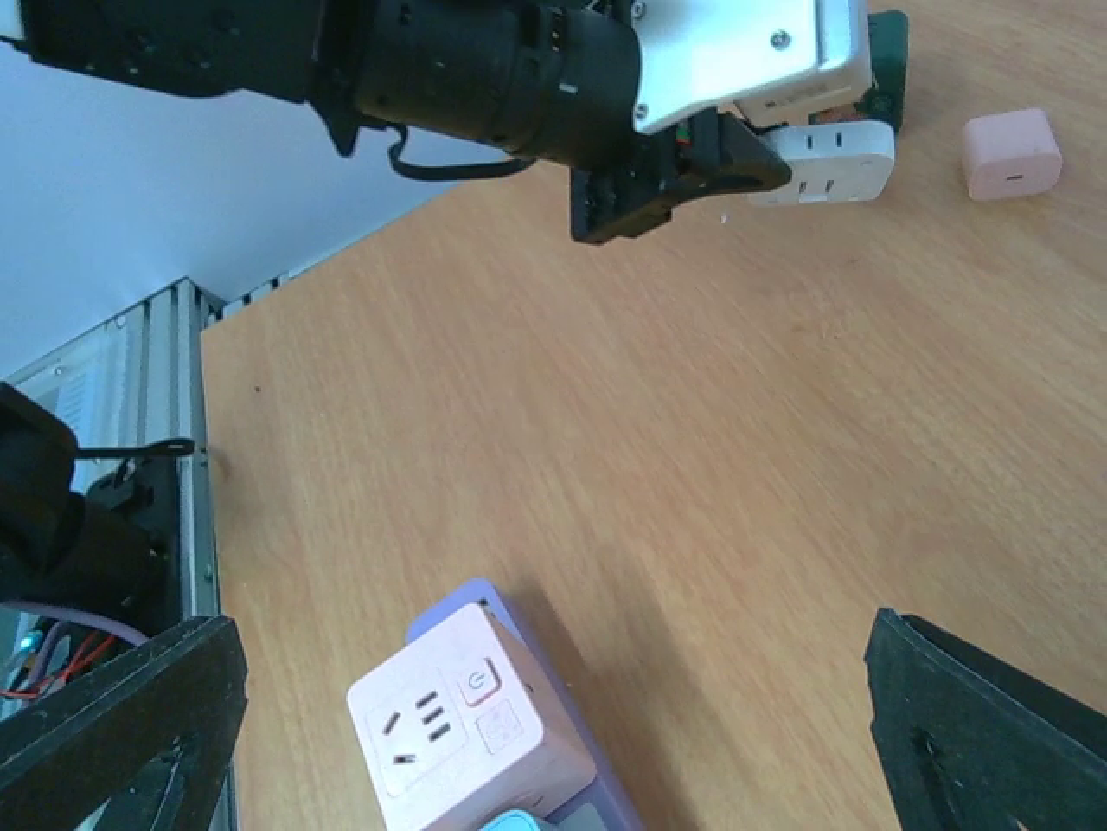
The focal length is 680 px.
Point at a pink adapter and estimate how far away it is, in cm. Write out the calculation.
Location: (1012, 153)
Edge pixels: (1005, 113), (1017, 196)
Size in the image = √((1017 − 1005)² + (196 − 113)²) = 84 px
Real size ≈ 4.8 cm
Depth = focal length × real size ÷ size in the image = 680 × 4.8 ÷ 84 = 38.9 cm
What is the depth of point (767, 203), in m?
0.348
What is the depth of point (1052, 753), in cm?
6.0
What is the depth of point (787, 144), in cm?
31.3
